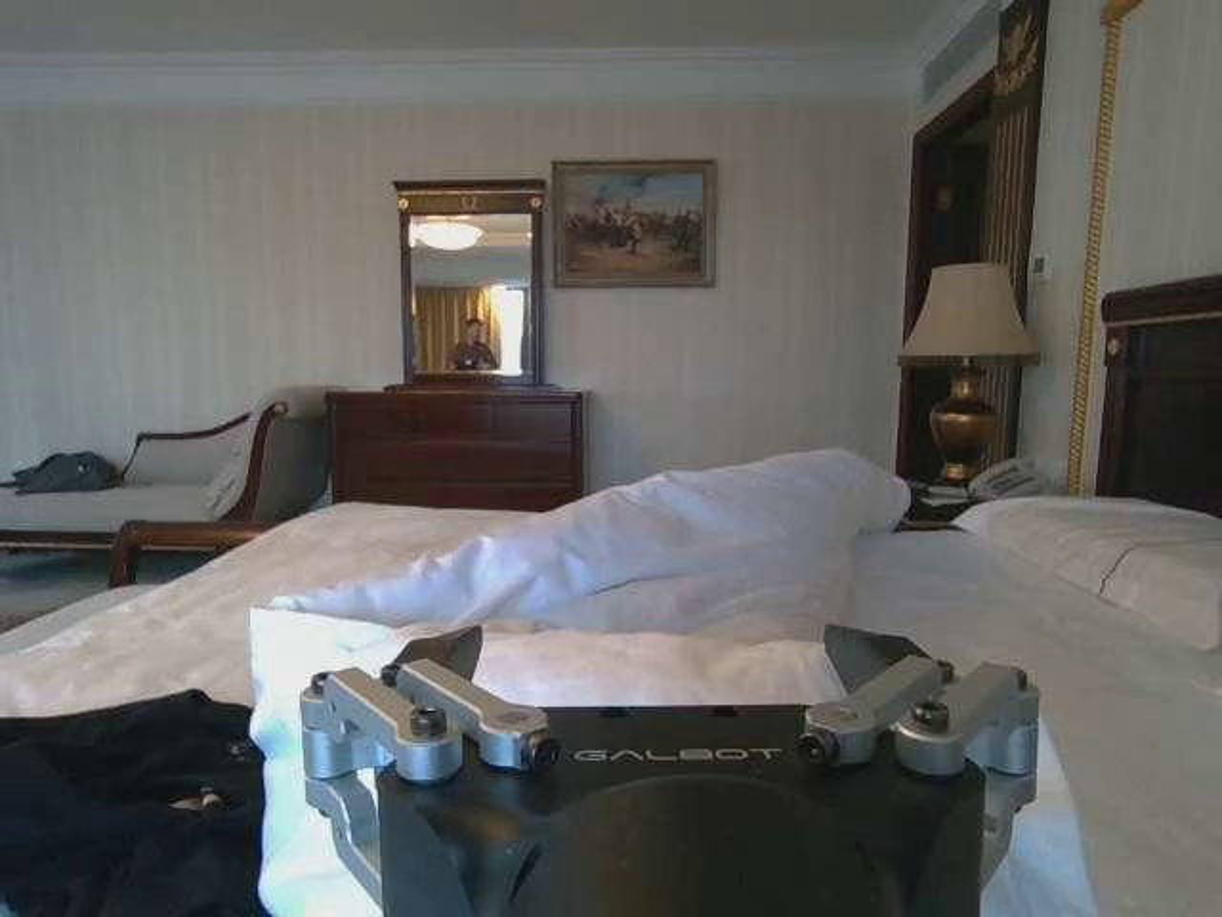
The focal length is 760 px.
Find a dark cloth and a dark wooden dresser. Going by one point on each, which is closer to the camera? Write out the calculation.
Dark cloth: pixel (96, 835), depth ≈ 50.4 cm
Dark wooden dresser: pixel (422, 447), depth ≈ 321.9 cm
Depths: 50.4 < 321.9
Closer: dark cloth
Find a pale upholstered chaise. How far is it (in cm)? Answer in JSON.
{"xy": [252, 469], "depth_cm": 301.4}
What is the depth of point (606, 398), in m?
3.595
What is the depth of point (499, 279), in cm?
351.9
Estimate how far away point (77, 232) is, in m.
3.557
